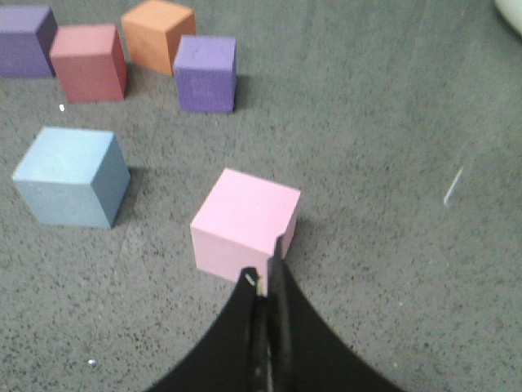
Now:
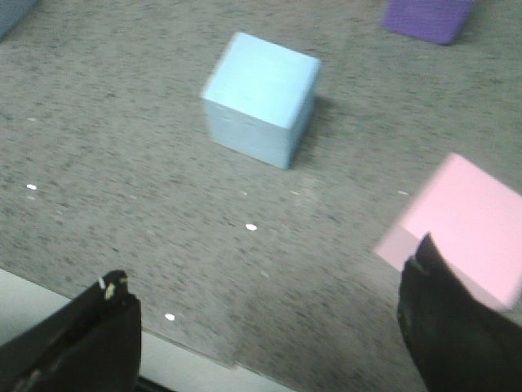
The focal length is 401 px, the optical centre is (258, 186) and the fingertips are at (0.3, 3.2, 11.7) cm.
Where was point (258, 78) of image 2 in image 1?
[63, 155]
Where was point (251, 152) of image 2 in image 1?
[75, 221]
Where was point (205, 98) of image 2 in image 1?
[17, 180]
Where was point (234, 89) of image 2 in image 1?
[42, 167]
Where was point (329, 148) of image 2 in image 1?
[149, 202]
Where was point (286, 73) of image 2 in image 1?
[87, 147]
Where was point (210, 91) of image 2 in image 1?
[21, 173]
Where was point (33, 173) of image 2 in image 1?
out of view
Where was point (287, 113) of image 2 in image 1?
[90, 174]
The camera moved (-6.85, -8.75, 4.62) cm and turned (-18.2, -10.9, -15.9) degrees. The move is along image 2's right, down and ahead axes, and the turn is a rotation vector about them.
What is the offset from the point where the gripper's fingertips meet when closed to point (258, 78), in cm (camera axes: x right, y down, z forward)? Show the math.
In image 1: (63, 155)
Lens distortion: small
Without the rotation = (63, 155) rotated by (18.2, 10.9, 15.9) degrees = (170, -18)
Shift in y = -18 − 78 = -96 px
Pixels from centre = -18 − 186 = -204 px
Depth = (focal length × move down − pixels from centre × move ahead) / shift = (401 × (-8.75) − (-204) × 4.62) / (-96) = (-3508.75 − (-942.48)) / (-96) = -2566.27 / (-96) = 26.7 cm
Right of the camera = (x − centre x) × depth / focal length = (258 − 258) × 26.7 / 401 = 0.0 cm
Down from the camera = (y − centre y) × depth / focal length = (78 − 186) × 26.7 / 401 = -7.2 cm
Offset = (right, down, depth) − fingertips = (0.0, -7.2, 26.7) − (0.3, 3.2, 11.7) = (-0.3, -10.4, 15.0) cm
Would the fingertips close on that exact spot? no
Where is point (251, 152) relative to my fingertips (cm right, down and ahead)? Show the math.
In image 1: (75, 221)
Lens distortion: small
Without the rotation = (75, 221) rotated by (18.2, 10.9, 15.9) degrees = (170, 54)
Shift in y = 54 − 152 = -98 px
Pixels from centre = 54 − 186 = -132 px
Depth = (focal length × move down − pixels from centre × move ahead) / shift = (401 × (-8.75) − (-132) × 4.62) / (-98) = (-3508.75 − (-609.84)) / (-98) = -2898.91 / (-98) = 29.6 cm
Right of the camera = (x − centre x) × depth / focal length = (251 − 258) × 29.6 / 401 = -0.5 cm
Down from the camera = (y − centre y) × depth / focal length = (152 − 186) × 29.6 / 401 = -2.5 cm
Offset = (right, down, depth) − fingertips = (-0.5, -2.5, 29.6) − (0.3, 3.2, 11.7) = (-0.8, -5.7, 17.9) cm
Would the fingertips close on that exact spot? no
